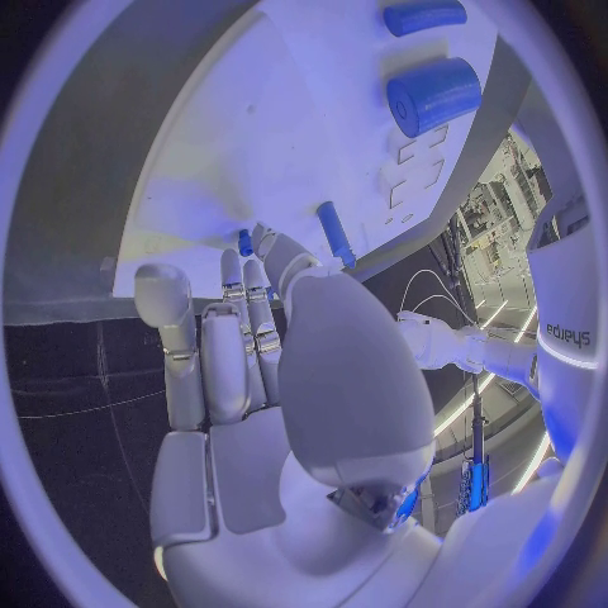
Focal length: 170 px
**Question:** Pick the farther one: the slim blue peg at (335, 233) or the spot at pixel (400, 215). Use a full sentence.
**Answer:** Of the slim blue peg at (335, 233) and the spot at pixel (400, 215), the more distant from the viewpoint is the spot at pixel (400, 215).

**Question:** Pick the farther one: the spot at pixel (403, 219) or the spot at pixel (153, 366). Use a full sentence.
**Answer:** Of the spot at pixel (403, 219) and the spot at pixel (153, 366), the more distant from the viewpoint is the spot at pixel (153, 366).

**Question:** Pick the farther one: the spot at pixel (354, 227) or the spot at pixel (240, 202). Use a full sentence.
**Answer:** Of the spot at pixel (354, 227) and the spot at pixel (240, 202), the more distant from the viewpoint is the spot at pixel (354, 227).

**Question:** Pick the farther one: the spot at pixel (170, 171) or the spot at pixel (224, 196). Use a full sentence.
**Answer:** Of the spot at pixel (170, 171) and the spot at pixel (224, 196), the more distant from the viewpoint is the spot at pixel (224, 196).

